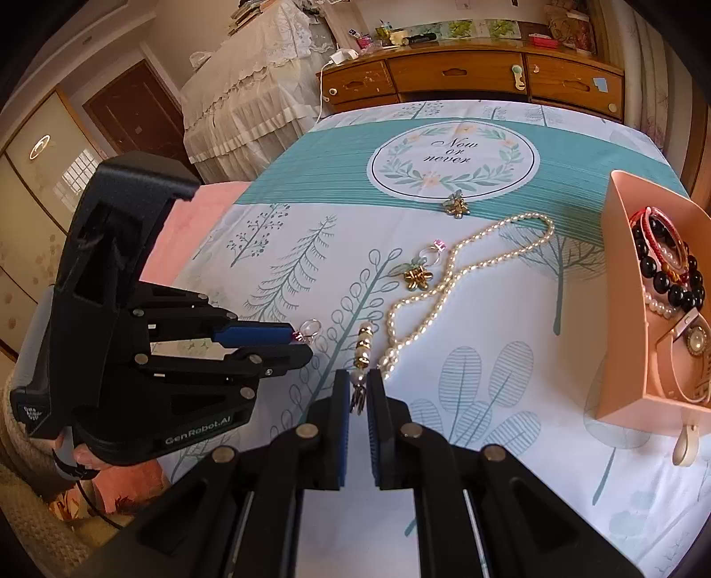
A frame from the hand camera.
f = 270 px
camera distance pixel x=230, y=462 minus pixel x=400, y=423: -2.3cm.
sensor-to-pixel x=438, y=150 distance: 27.2cm.
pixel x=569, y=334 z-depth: 12.5cm.
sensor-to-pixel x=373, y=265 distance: 20.8cm.
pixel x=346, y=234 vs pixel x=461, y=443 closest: Pixel x=461, y=443.
